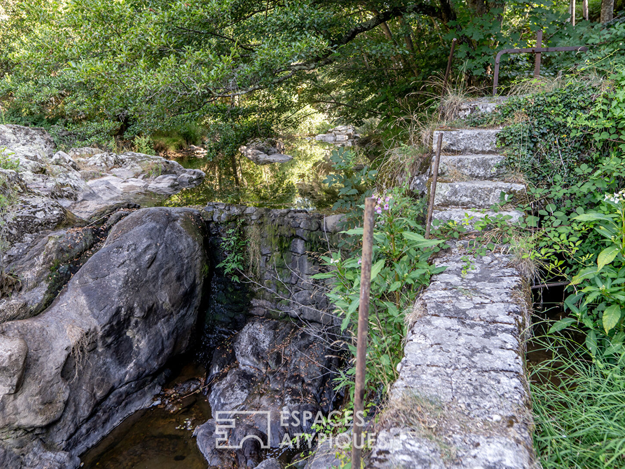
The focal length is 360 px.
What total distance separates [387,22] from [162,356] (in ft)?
25.7

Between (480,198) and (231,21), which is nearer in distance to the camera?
(480,198)

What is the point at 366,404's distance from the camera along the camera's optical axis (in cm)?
261

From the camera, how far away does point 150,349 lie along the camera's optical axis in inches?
184

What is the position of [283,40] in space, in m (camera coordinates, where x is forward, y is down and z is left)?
(4.54, -2.43, 0.37)

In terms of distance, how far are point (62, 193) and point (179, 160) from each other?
602 centimetres

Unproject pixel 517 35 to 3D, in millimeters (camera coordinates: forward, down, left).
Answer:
(4974, -2675, -2749)

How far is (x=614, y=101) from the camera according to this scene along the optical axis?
9.64 feet

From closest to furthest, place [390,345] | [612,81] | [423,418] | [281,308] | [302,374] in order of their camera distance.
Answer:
[423,418]
[390,345]
[612,81]
[302,374]
[281,308]

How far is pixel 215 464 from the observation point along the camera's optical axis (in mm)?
3761

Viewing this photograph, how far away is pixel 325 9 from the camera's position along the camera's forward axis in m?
5.00

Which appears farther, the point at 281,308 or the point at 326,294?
the point at 281,308

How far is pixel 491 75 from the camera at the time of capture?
5551mm

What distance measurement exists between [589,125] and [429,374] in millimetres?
2624

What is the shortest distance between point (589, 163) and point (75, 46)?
5.63 metres

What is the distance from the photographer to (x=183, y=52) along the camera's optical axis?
177 inches

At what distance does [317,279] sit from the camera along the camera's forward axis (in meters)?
5.38

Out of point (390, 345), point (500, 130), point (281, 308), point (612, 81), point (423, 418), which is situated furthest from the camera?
point (281, 308)

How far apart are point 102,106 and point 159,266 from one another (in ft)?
9.98

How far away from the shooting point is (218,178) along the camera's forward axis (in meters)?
9.54

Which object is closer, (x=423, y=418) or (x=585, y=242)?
(x=423, y=418)

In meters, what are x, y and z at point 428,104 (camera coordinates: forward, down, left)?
(6.25, -2.22, -1.96)

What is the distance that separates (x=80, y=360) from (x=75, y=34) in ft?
13.1
